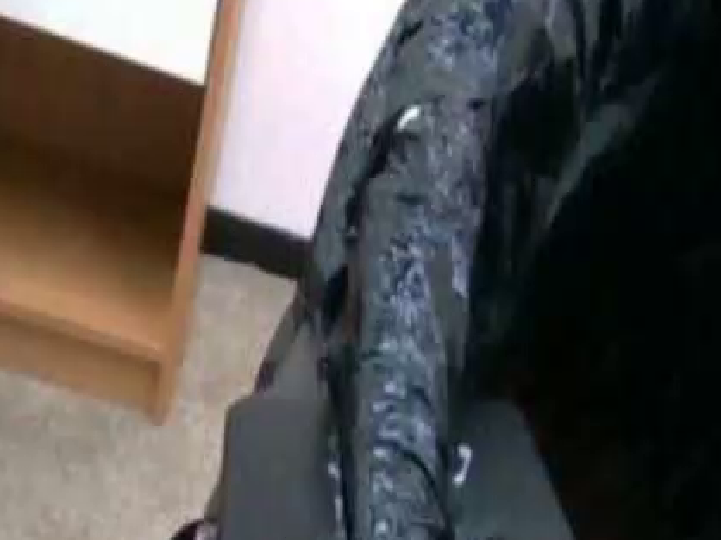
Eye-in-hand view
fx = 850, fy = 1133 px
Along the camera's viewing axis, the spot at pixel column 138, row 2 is 71.6 cm out.
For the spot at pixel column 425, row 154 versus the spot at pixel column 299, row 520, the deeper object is the spot at pixel column 425, row 154.
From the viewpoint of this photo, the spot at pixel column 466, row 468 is 10.3 cm away.
